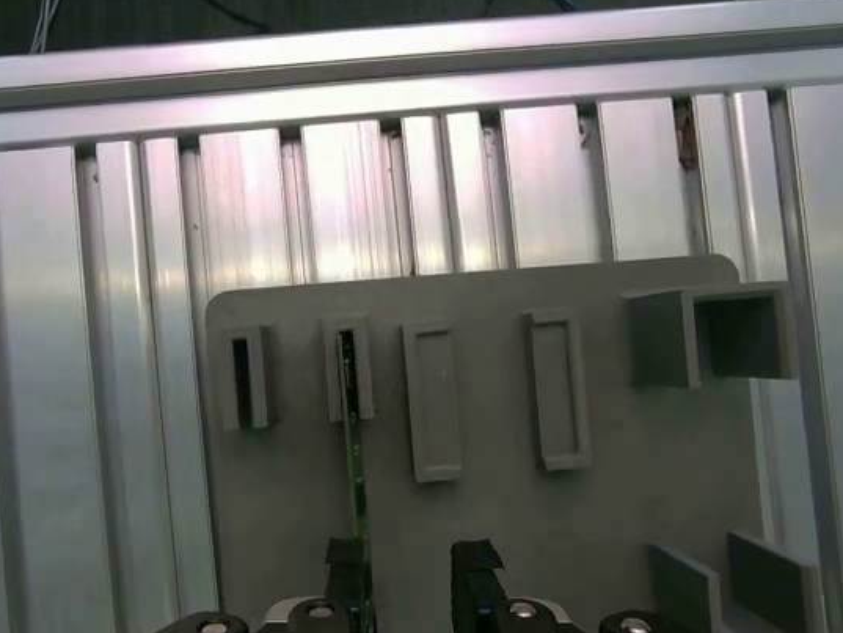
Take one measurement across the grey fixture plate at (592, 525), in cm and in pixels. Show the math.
Real span ≈ 20.8 cm
Edge pixels: (212, 501), (754, 461)
Apparent span = √((754 − 212)² + (501 − 461)²) = 543 px
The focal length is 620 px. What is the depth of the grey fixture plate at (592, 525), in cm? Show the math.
Depth = focal length × real span / apparent span = 620 × 20.8 / 543 = 23.7 cm
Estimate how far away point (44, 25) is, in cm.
107.5
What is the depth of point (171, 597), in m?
0.235
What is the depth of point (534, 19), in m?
0.247
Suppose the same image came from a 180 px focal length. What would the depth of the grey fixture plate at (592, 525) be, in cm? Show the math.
Depth = focal length × real span / apparent span = 180 × 20.8 / 543 = 6.9 cm
